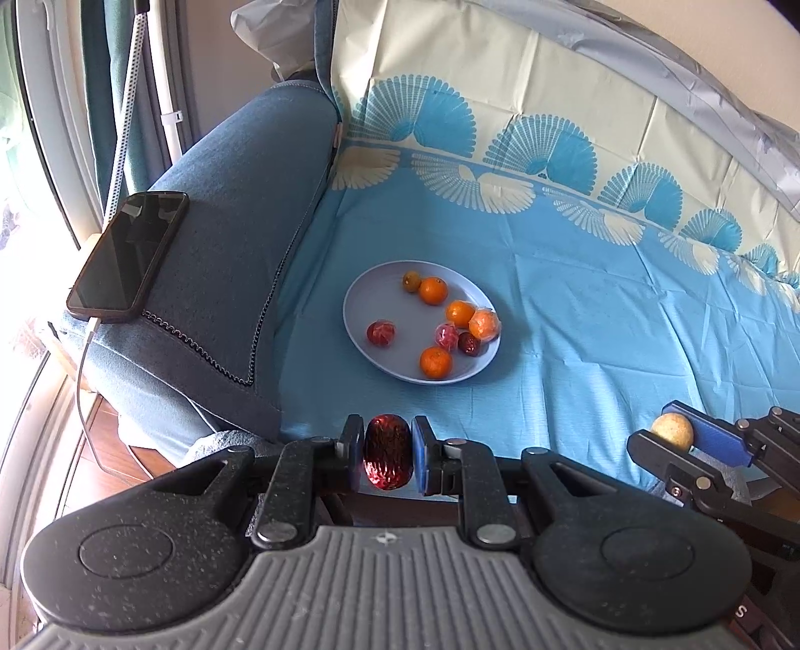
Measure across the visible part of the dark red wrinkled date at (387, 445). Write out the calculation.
Actual size ≈ 2.9 cm
Opposite edges: (386, 414), (389, 490)
Apparent size = √((389 − 386)² + (490 − 414)²) = 76 px
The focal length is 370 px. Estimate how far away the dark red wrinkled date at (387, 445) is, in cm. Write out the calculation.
Distance = focal length × actual size ÷ apparent size = 370 × 2.9 ÷ 76 = 14.1 cm
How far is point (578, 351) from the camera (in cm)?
47.1
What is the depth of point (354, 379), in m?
0.40
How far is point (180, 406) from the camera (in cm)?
27.4
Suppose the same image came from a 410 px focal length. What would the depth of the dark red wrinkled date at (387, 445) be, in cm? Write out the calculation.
Distance = focal length × actual size ÷ apparent size = 410 × 2.9 ÷ 76 = 15.6 cm
